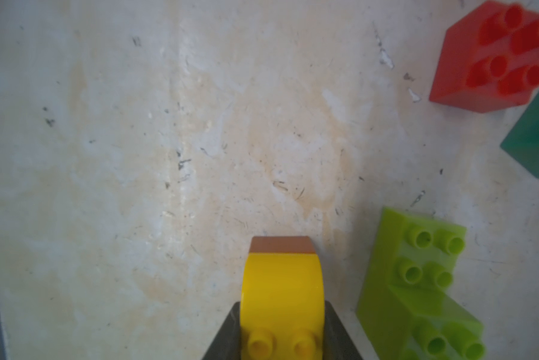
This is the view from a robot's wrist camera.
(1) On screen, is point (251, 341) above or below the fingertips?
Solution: below
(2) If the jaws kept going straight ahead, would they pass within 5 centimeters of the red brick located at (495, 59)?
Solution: no
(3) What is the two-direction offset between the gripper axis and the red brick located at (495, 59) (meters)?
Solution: right by 0.083 and up by 0.096
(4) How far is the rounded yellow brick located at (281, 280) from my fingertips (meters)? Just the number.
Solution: 0.027
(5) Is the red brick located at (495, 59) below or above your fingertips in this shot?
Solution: above
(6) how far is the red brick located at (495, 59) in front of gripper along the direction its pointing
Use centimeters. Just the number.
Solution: 3.1
